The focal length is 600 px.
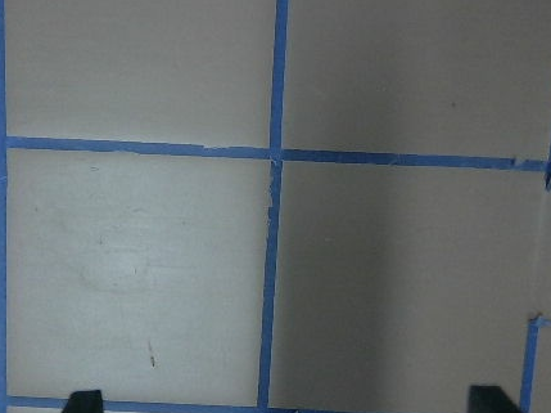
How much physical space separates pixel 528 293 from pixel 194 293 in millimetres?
299

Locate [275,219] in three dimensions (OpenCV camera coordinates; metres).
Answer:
(0.000, 0.011, 0.527)

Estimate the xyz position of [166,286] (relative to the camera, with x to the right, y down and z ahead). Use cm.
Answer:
(-9.8, 7.1, 53.2)

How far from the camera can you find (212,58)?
1.644ft

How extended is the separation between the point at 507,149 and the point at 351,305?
19.3 centimetres

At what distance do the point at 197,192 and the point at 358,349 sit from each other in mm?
205

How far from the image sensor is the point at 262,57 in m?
0.504

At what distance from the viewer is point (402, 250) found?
1.769ft

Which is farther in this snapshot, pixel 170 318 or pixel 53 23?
pixel 170 318

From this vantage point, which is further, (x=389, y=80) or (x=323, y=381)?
(x=323, y=381)

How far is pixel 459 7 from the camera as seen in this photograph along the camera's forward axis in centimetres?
50.7

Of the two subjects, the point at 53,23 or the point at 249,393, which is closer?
the point at 53,23

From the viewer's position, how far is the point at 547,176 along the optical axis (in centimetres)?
53.6

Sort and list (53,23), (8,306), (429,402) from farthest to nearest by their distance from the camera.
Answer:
(429,402), (8,306), (53,23)

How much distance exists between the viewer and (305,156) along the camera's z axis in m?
0.520

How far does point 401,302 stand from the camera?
54.7cm

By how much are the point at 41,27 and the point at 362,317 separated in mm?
377

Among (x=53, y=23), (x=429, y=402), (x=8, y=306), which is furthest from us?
(x=429, y=402)

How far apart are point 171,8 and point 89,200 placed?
0.180 meters

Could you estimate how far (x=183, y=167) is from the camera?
51.5cm

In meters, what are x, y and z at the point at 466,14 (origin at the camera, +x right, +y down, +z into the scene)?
(0.161, -0.161, 0.508)

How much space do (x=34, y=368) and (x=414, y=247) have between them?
14.22 inches

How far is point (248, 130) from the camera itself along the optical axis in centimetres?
51.3
